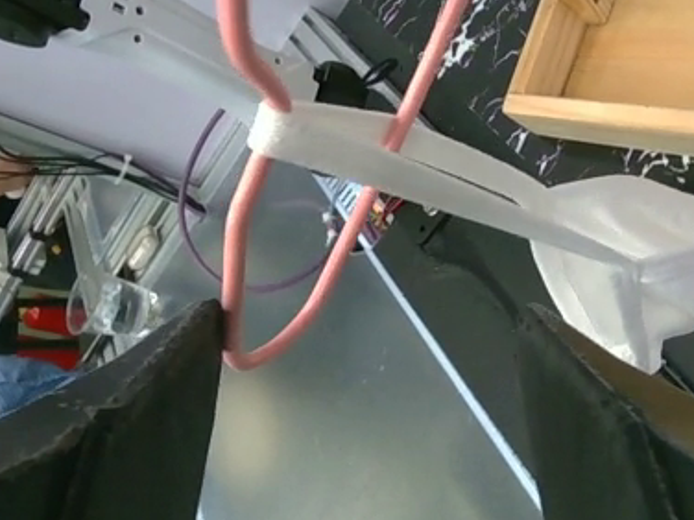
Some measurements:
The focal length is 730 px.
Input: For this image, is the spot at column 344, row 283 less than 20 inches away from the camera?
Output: no
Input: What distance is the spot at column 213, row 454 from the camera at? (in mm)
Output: Estimated at 119 millimetres.
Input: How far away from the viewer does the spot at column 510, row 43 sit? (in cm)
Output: Maybe 63.6 centimetres.
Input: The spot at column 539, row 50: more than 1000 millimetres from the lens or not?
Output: no
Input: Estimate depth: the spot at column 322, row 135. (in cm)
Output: 12.7 centimetres from the camera.
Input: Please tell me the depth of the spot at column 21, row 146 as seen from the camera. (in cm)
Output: The camera is 84.5 centimetres from the spot at column 21, row 146.
